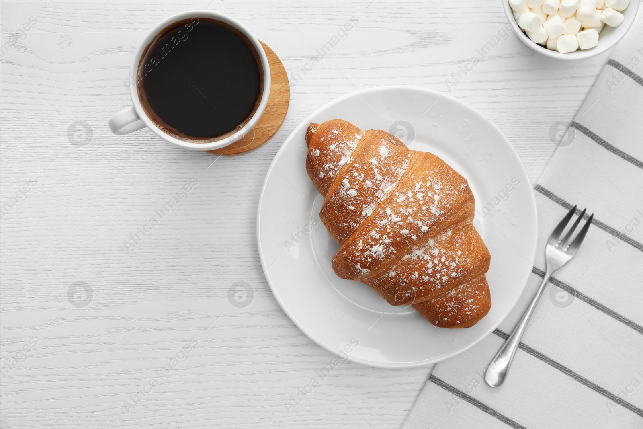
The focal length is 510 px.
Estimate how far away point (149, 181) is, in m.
0.402
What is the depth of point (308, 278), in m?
0.385
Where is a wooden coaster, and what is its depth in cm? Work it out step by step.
Pixel: (268, 113)
Opposite edges: (245, 152), (285, 68)
Size in pixels = sqrt((285 - 245)**2 + (152 - 68)**2) = 93 px
Actual size ~ 6.9 cm
Distance from the camera = focal length * actual size / size in pixels = 510 * 6.9 / 93 = 37.8 cm
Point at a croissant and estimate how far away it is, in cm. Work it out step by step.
Pixel: (400, 223)
Opposite edges: (313, 123), (479, 319)
Size in pixels = sqrt((479 - 313)**2 + (319 - 123)**2) = 257 px
Actual size ~ 17.0 cm
Distance from the camera = focal length * actual size / size in pixels = 510 * 17.0 / 257 = 33.7 cm
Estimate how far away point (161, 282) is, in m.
0.407
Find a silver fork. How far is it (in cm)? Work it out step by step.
Pixel: (553, 262)
Opposite edges: (490, 384), (584, 210)
Size in pixels = sqrt((584 - 490)**2 + (384 - 210)**2) = 198 px
Actual size ~ 15.3 cm
Distance from the camera = focal length * actual size / size in pixels = 510 * 15.3 / 198 = 39.4 cm
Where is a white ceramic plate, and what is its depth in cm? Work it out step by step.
Pixel: (355, 300)
Opposite edges: (292, 319), (502, 134)
Size in pixels = sqrt((502 - 292)**2 + (319 - 134)**2) = 280 px
Actual size ~ 21.0 cm
Distance from the camera = focal length * actual size / size in pixels = 510 * 21.0 / 280 = 38.2 cm
